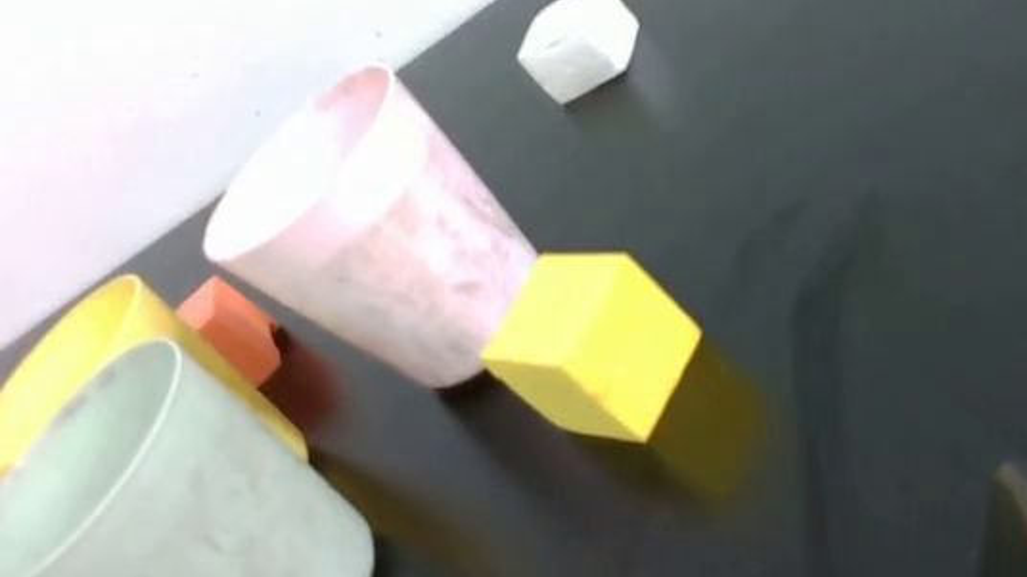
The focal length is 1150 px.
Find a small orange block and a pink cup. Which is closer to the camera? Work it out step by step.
Small orange block: pixel (227, 319), depth ≈ 47.0 cm
Pink cup: pixel (359, 219), depth ≈ 32.9 cm
Comparison: 32.9 < 47.0
Answer: pink cup
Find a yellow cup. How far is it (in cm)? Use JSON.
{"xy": [58, 376], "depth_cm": 40.3}
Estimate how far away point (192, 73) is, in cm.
65.0
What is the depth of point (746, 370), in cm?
29.7
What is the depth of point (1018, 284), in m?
0.260
